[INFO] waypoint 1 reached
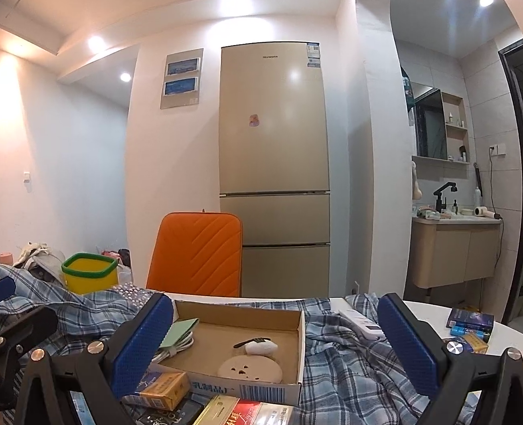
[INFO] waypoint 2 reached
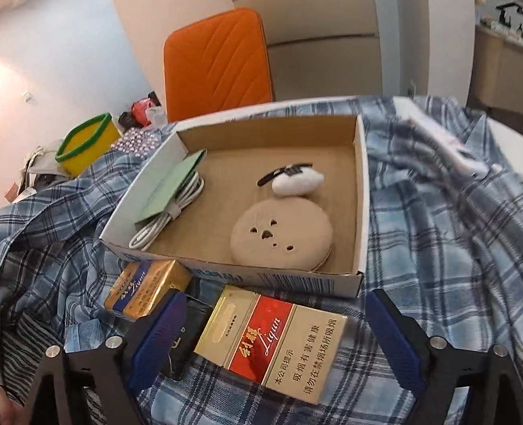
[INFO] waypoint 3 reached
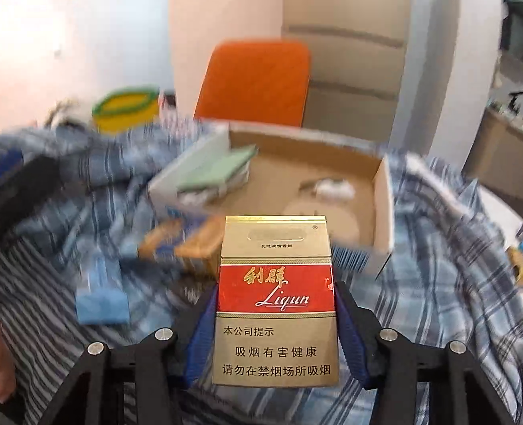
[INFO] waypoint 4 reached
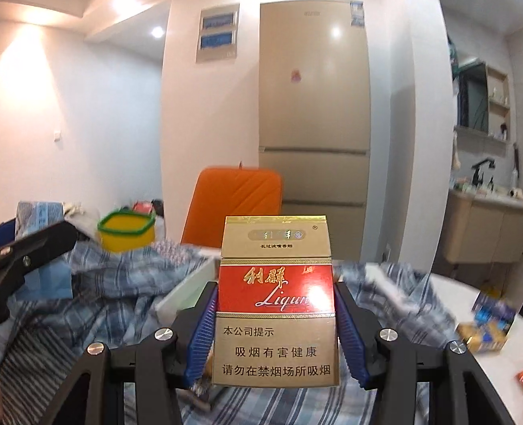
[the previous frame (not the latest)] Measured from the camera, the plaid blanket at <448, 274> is 0.19 m away.
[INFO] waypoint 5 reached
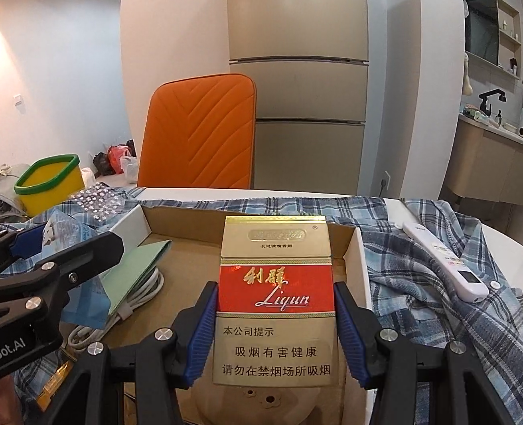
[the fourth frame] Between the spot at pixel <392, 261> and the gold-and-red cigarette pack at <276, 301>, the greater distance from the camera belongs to the spot at pixel <392, 261>.
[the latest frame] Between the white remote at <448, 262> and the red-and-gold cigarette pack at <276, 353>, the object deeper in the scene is the white remote.
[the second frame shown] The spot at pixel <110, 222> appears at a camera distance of 0.22 m.
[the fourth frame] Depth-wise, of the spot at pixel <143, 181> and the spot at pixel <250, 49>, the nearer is the spot at pixel <250, 49>.
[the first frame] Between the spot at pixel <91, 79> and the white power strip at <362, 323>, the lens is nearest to the white power strip at <362, 323>.
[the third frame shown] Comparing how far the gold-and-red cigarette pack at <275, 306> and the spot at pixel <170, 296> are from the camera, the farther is the spot at pixel <170, 296>.
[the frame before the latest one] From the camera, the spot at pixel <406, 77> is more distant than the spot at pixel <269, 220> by 0.91 m.
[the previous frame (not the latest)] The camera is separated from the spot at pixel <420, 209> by 1.10 m.
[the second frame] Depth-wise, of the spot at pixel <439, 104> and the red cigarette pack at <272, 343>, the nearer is the red cigarette pack at <272, 343>.
